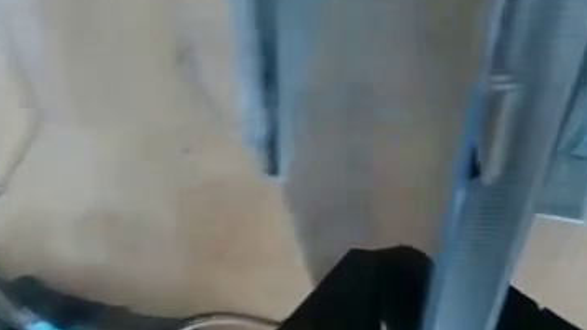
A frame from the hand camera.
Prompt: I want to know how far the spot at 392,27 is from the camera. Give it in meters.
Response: Roughly 0.192 meters.

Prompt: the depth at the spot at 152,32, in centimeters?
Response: Roughly 21.8 centimeters.

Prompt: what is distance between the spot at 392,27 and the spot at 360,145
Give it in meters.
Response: Roughly 0.054 meters.

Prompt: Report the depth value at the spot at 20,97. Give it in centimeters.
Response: Roughly 26.0 centimeters.

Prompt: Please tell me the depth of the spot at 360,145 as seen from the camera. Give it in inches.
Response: Roughly 8.9 inches.

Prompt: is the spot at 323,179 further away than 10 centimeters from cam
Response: Yes.

